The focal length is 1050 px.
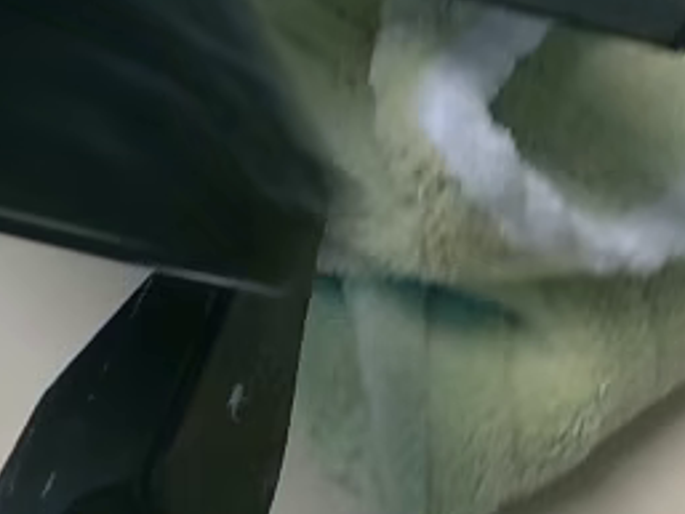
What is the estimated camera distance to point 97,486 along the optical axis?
0.263ft

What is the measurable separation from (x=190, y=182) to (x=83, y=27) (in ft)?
0.043

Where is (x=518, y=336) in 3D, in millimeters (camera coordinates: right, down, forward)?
(28, 12, 167)

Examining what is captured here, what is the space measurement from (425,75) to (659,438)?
80mm

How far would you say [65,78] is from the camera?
0.236 feet

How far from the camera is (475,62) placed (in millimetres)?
147

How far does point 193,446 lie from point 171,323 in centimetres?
1.3

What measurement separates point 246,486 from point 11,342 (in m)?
0.105

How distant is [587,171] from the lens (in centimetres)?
15.9

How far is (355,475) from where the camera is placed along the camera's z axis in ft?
0.572

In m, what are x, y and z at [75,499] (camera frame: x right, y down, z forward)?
(-0.018, 0.017, 0.079)

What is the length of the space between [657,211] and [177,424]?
0.315 feet

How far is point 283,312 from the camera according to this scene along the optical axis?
10.9cm

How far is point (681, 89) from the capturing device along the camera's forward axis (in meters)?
0.162

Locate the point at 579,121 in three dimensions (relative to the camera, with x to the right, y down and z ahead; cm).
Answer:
(3.7, -2.1, 16.1)

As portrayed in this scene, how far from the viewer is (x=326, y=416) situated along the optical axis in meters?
0.175

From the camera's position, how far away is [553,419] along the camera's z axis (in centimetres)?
16.6
